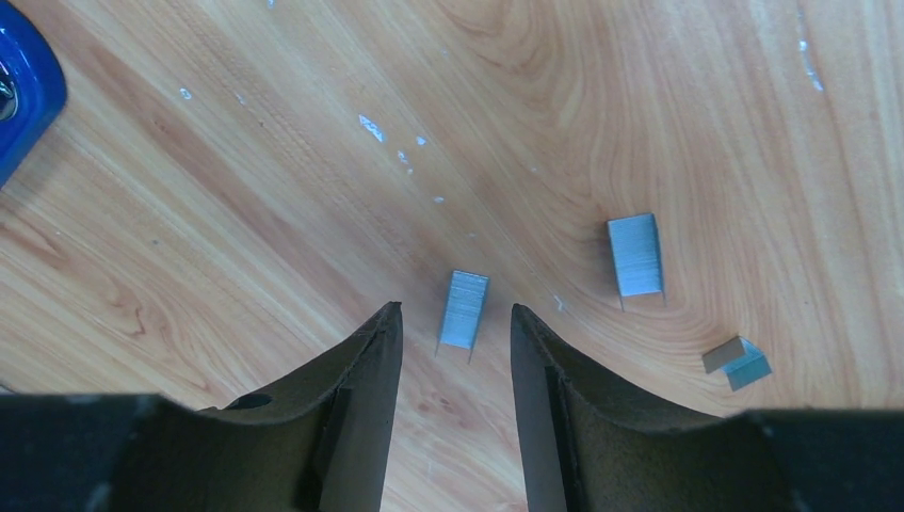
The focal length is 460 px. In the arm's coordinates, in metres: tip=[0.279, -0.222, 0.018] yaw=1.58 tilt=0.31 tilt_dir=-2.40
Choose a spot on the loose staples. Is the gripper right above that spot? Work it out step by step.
Loose staples: at (466, 309)
Spot straight below the gripper: (459, 302)
Offset right in the picture ≈ 0.002 m
Offset up in the picture ≈ -0.003 m
Picture right, in the arm's axes = (cos(yaw), sin(yaw)) = (cos(1.58), sin(1.58)) = (-0.009, 1.000)
Picture up, in the arm's axes = (-sin(yaw), cos(yaw)) = (-1.000, -0.009)
Move = offset right × picture right + offset up × picture up = 0.002 × (-0.009, 1.000) + (-0.003) × (-1.000, -0.009) = (0.003, 0.002) m
Target = tip + move = (0.279, -0.222) + (0.003, 0.002) = (0.282, -0.220) m
Length of the move = √(0.003² + 0.002²) = 0.004 m
Lined up (within 0.02 m)? 0.004 < 0.02, so yes
